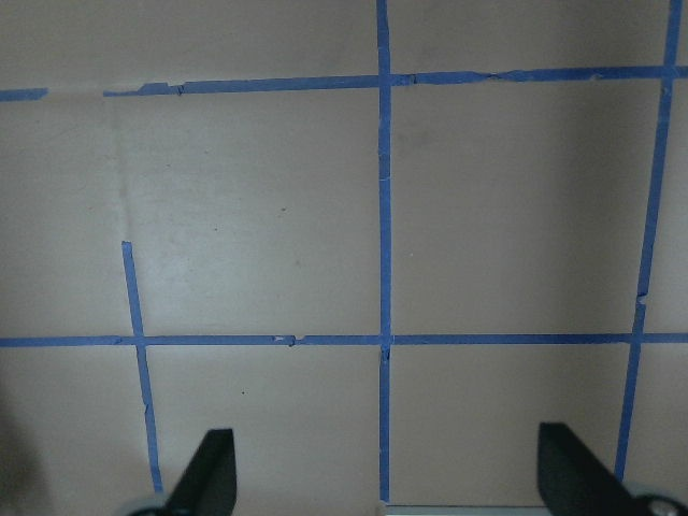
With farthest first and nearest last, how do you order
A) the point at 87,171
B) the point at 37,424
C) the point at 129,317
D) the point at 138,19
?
the point at 37,424 > the point at 129,317 > the point at 87,171 > the point at 138,19

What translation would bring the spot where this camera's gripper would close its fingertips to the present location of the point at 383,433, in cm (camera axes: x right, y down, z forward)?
(2.3, 12.5, 35.4)

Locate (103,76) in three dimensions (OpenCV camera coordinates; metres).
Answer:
(-0.219, -0.158, 0.440)

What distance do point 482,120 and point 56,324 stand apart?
0.457 meters

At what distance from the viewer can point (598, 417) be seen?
499mm

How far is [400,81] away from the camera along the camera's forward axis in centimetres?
42.9

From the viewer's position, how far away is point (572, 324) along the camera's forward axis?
47.6cm

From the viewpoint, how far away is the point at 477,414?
504 mm

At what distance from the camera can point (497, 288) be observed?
47.1 centimetres

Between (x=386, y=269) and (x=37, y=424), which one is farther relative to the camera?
(x=37, y=424)

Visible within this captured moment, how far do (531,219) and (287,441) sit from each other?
331 millimetres

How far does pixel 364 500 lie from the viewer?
21.05 inches

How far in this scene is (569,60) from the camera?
419 millimetres

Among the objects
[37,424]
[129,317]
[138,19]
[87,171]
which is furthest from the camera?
[37,424]

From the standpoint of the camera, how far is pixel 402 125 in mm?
439

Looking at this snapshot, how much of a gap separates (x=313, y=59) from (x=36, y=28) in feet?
0.805

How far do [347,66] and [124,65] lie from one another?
0.646 feet

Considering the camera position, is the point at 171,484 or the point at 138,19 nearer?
the point at 138,19

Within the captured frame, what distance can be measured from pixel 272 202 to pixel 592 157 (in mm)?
289

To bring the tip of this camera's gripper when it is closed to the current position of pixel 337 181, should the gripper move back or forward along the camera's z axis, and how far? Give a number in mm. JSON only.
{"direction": "forward", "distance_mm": 293}

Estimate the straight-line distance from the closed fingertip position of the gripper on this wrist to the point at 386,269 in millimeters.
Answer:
316

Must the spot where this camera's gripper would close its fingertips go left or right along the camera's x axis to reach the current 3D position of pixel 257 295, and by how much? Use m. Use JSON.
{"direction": "left", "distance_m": 0.101}

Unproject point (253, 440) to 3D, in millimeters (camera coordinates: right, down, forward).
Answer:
(-102, 195, 523)

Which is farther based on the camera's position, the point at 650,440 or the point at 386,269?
the point at 650,440

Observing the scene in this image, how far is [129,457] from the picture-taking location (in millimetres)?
535

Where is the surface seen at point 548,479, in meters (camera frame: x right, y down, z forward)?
(0.055, 0.062, 0.137)

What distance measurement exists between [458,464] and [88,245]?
17.03 inches
